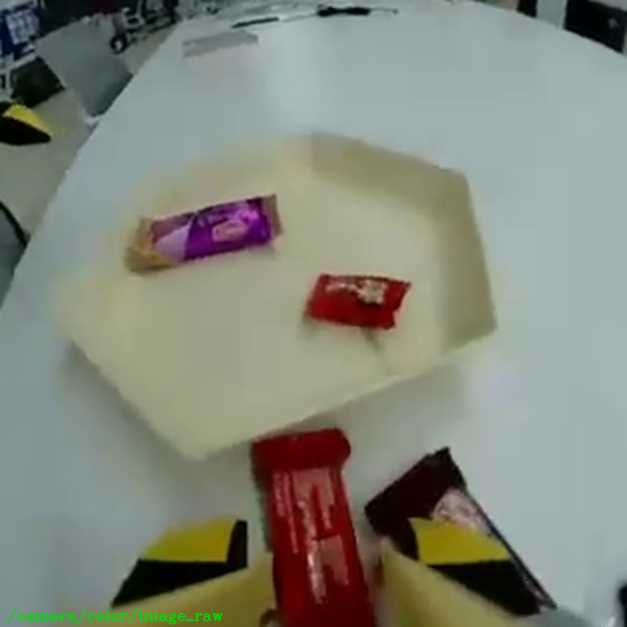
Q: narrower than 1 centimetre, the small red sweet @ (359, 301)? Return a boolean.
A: False
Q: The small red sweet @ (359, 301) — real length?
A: ~4.0 centimetres.
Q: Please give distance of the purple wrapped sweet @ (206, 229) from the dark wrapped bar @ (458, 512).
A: ~18.3 centimetres.
